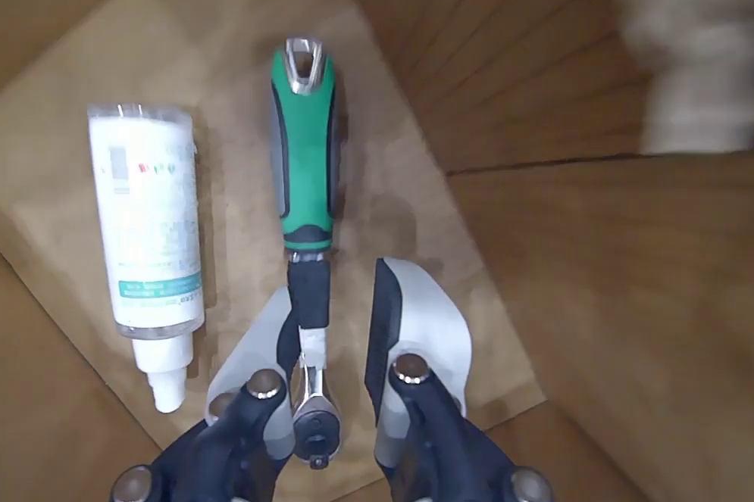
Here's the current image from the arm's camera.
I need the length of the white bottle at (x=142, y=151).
Around 137 mm long.
